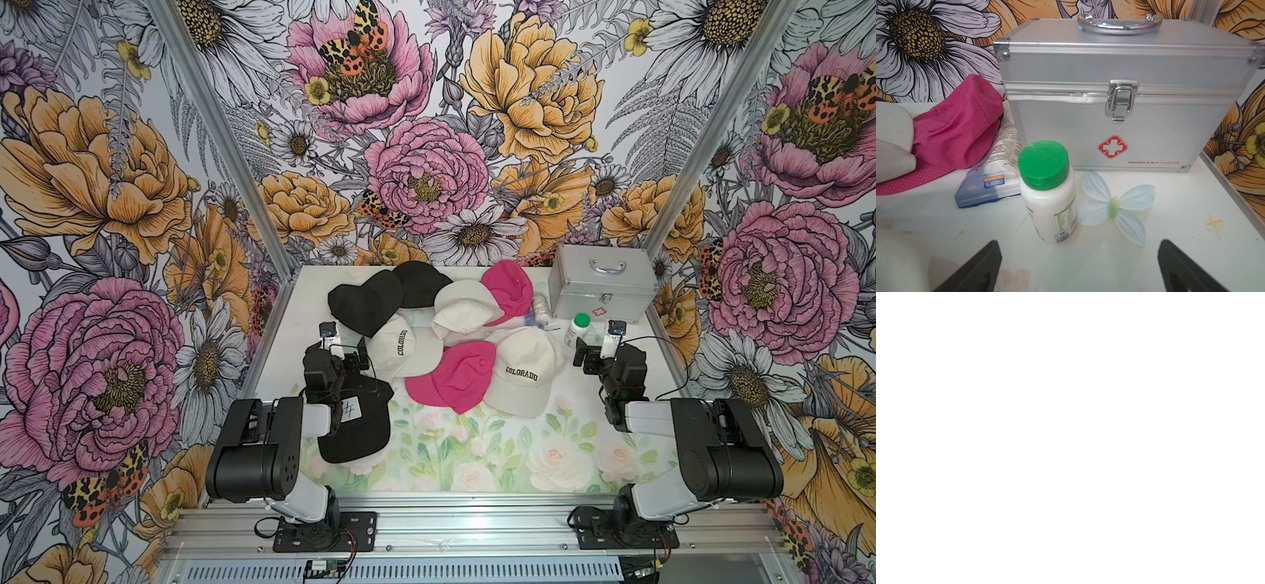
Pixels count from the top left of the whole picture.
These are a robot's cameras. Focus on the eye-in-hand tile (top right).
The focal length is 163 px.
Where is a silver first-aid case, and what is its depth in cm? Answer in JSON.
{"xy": [1127, 121], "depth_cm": 20.2}
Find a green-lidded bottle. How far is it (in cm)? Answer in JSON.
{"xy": [1050, 199], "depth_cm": 12.8}
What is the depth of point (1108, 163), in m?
0.249
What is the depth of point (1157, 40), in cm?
16.2
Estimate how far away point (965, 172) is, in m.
0.252
